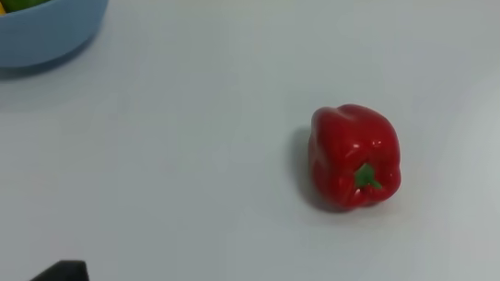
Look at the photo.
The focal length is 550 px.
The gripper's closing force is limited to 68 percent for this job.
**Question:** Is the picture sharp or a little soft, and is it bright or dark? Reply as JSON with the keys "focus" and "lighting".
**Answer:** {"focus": "a little soft", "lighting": "bright"}

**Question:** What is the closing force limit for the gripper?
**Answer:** 68 percent

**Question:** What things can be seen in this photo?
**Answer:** There is a red bell pepper on a pale surface, part of a blue bowl with something green and yellow in it, and a dark shape at the bottom left edge.

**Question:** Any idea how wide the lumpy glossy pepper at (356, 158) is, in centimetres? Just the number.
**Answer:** 7.2

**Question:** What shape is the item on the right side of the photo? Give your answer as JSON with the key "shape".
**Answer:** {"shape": "blocky and rounded, with lumpy sides"}

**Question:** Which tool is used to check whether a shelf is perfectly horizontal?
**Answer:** A spirit level

